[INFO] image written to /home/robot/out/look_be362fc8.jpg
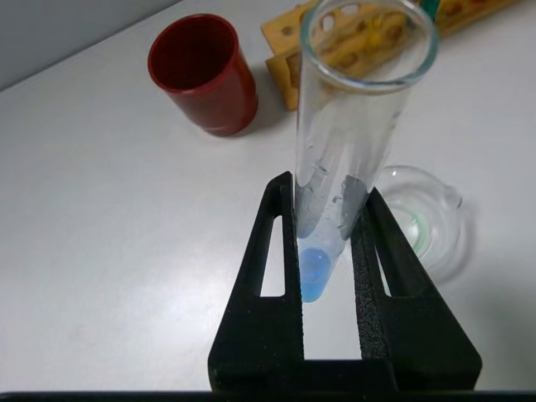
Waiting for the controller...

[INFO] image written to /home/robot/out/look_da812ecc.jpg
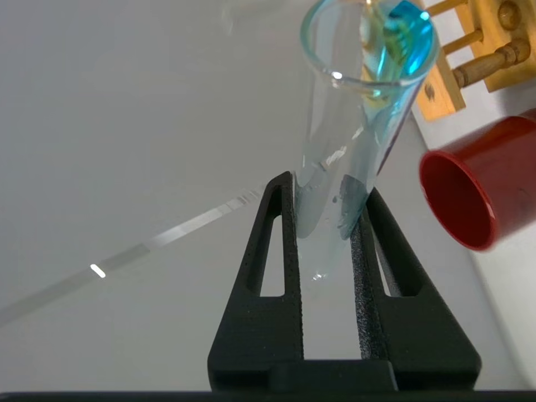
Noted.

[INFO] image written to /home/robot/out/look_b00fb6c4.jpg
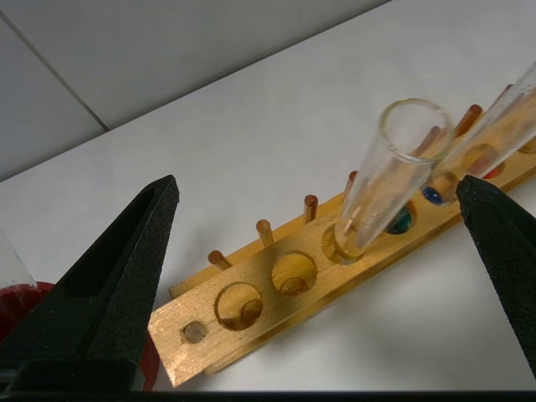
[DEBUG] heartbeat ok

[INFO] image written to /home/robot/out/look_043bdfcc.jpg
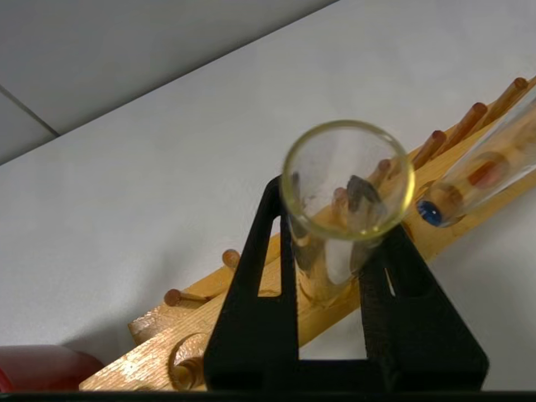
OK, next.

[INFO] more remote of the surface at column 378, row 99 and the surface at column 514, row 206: the surface at column 378, row 99
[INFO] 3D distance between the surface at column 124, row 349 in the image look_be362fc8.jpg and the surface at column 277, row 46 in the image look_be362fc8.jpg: 30.1 cm
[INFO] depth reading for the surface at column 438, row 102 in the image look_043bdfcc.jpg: 26.5 cm
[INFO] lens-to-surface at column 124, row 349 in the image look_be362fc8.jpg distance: 34.0 cm
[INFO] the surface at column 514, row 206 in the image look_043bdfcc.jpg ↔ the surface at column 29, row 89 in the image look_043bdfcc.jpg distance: 33.4 cm
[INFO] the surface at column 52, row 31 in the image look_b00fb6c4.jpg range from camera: 23.9 cm
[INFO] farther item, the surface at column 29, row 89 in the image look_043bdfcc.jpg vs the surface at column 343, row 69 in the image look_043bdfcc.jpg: the surface at column 343, row 69 in the image look_043bdfcc.jpg
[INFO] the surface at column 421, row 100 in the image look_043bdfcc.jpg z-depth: 26.7 cm
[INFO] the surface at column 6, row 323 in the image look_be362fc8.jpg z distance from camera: 38.2 cm
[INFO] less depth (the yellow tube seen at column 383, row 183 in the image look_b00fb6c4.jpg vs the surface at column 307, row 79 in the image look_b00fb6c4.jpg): the yellow tube seen at column 383, row 183 in the image look_b00fb6c4.jpg
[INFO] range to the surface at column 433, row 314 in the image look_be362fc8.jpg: 7.4 cm
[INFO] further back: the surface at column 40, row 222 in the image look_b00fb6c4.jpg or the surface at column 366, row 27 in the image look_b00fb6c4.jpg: the surface at column 366, row 27 in the image look_b00fb6c4.jpg
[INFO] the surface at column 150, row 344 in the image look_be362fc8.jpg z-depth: 33.5 cm
